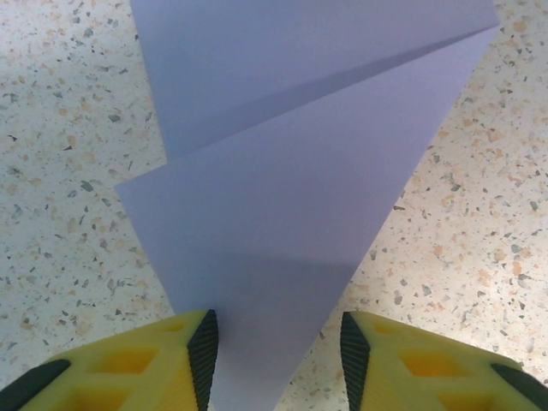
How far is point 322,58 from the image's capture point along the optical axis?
0.118 metres

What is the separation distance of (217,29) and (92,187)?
73 mm

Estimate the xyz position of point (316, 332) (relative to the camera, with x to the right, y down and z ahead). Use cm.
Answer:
(1.4, 4.2, 11.0)

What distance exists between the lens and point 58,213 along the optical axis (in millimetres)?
118

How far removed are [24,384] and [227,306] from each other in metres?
0.061

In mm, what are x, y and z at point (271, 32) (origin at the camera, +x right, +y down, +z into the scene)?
(-1, -62, 119)

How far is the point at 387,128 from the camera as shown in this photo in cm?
11.4

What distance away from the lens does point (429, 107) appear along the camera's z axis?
0.115 m

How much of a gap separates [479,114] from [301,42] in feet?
0.220

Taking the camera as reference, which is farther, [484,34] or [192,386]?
[484,34]

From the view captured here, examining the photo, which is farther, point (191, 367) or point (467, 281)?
point (467, 281)

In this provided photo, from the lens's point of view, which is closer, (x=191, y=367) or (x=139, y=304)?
(x=191, y=367)

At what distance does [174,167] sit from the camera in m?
0.117

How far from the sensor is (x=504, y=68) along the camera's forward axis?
11.6 cm

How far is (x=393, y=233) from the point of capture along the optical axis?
113 mm

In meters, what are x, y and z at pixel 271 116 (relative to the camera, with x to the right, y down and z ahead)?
(-0.001, -0.031, 0.117)

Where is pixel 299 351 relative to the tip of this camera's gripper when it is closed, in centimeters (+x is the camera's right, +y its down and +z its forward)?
(0.7, 1.4, 1.7)

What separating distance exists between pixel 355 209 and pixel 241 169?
4.2cm

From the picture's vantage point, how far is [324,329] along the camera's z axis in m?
0.111

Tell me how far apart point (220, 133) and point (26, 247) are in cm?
8.1

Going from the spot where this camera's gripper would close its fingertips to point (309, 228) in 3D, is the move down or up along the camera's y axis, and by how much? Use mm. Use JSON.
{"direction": "up", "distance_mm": 26}

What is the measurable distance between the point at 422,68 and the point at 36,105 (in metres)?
0.141

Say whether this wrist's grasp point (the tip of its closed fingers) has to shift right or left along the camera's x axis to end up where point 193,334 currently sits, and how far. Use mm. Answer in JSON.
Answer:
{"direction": "left", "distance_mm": 19}

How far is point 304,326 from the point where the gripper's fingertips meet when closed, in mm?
20

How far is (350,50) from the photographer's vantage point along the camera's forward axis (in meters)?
0.117
